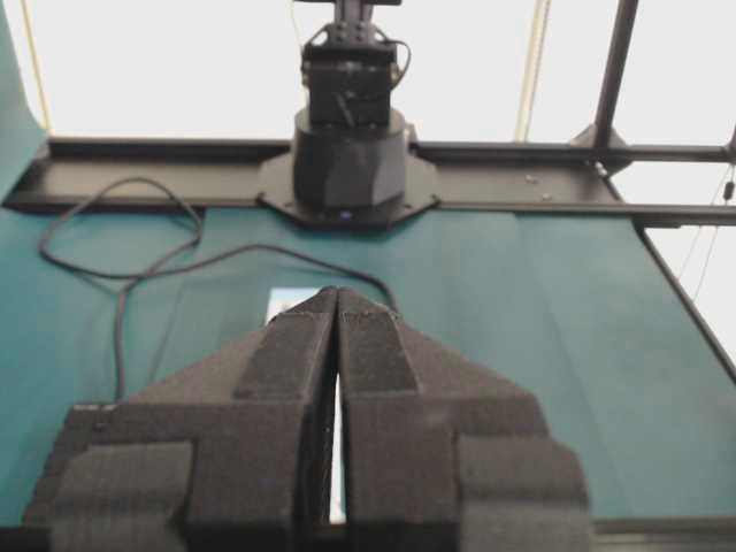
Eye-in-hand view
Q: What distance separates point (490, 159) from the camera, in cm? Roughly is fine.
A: It's 95cm away.
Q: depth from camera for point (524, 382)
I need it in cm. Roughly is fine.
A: Roughly 58cm.
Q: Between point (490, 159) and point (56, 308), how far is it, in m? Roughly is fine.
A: It's about 0.56m.
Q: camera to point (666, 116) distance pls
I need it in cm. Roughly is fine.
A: That's 112cm.
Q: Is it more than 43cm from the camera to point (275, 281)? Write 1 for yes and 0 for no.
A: 1
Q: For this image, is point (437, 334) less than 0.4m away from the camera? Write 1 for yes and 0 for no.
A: 0
